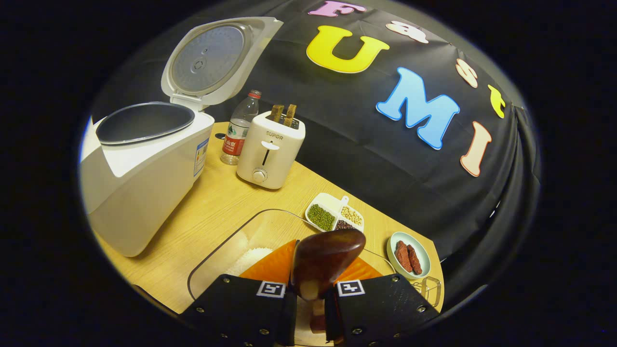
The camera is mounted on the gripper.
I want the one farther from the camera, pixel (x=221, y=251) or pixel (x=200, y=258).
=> Pixel (x=221, y=251)
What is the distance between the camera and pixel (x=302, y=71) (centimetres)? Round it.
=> About 48 cm
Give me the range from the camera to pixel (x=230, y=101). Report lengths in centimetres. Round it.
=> About 58 cm
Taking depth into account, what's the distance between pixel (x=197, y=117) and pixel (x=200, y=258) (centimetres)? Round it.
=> About 24 cm
